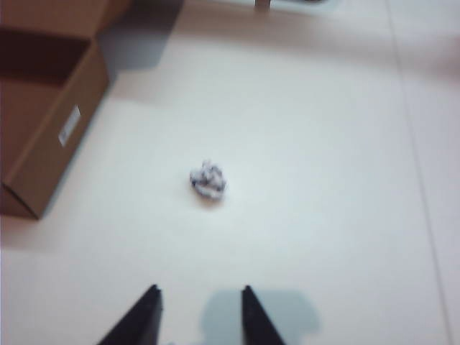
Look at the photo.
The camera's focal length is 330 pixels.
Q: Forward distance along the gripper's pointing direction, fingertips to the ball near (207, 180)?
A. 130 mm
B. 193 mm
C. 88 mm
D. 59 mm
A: B
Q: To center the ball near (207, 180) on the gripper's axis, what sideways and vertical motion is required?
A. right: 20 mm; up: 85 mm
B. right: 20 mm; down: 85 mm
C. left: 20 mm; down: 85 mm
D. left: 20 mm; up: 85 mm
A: C
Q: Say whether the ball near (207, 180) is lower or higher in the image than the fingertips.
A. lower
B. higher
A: B
